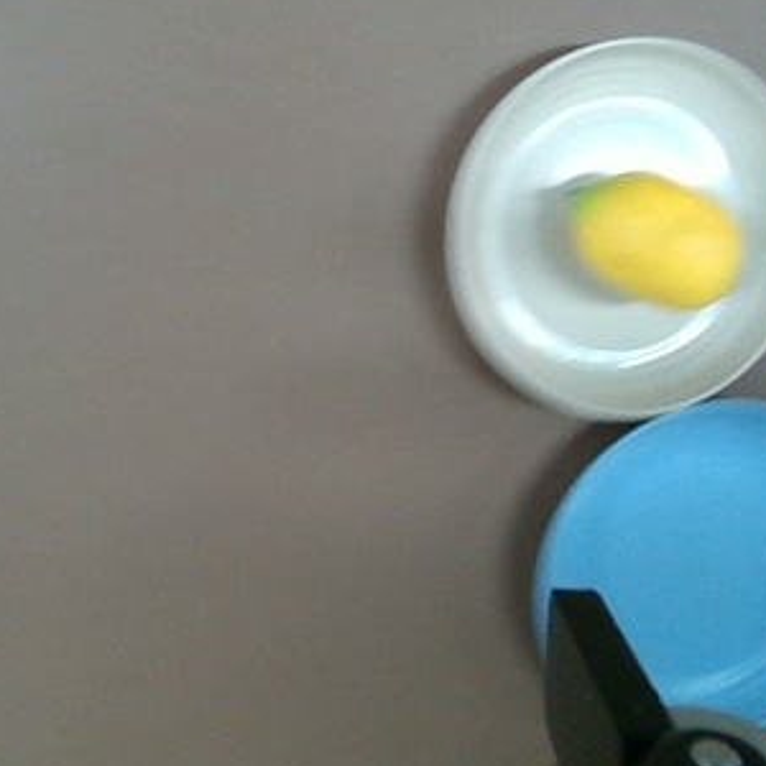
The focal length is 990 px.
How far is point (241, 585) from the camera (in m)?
0.529
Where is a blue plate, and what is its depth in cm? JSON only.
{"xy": [723, 529], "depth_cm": 55.4}
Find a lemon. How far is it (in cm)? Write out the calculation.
Location: (654, 238)
Edges: (574, 207), (739, 273)
Apparent size = √((739 − 574)² + (273 − 207)²) = 178 px
Physical size ≈ 8.5 cm
Depth = focal length × physical size / apparent size = 990 × 8.5 / 178 = 47.3 cm
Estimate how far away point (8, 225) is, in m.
0.490
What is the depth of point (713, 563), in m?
0.556
